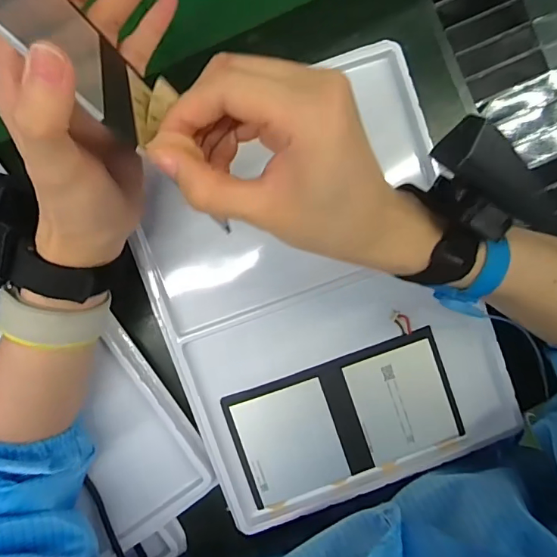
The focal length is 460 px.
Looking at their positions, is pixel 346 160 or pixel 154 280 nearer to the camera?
pixel 346 160

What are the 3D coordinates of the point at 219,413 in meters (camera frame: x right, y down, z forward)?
(-0.046, 0.106, 0.358)

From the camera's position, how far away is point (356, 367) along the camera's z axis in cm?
36.3

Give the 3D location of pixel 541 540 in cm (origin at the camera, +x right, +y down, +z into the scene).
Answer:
(13.6, 13.6, 23.7)

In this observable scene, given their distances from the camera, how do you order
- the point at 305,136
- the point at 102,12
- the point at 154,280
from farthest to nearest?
1. the point at 154,280
2. the point at 102,12
3. the point at 305,136

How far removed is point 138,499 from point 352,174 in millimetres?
306

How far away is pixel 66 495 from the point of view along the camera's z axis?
1.031 ft

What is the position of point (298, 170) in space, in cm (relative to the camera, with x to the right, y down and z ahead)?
(0.9, -4.9, 20.9)

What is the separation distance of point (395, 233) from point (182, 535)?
12.45 inches

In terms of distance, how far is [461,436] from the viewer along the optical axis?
367mm

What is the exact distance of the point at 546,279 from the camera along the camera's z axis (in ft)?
0.941

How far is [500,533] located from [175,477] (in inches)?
9.17

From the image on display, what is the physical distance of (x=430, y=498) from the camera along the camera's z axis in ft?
1.019

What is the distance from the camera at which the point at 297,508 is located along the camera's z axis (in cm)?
35.7

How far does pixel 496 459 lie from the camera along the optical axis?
352 millimetres

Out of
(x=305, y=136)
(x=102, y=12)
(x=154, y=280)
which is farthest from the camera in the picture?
(x=154, y=280)

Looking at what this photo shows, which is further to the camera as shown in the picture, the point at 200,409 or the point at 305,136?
the point at 200,409

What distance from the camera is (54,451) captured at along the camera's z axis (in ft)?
0.982

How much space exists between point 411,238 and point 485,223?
4.3cm

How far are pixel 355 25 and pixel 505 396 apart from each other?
1.068 ft

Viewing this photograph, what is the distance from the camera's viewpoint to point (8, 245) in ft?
0.851

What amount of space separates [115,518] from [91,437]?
66 mm

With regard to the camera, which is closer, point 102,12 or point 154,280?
point 102,12
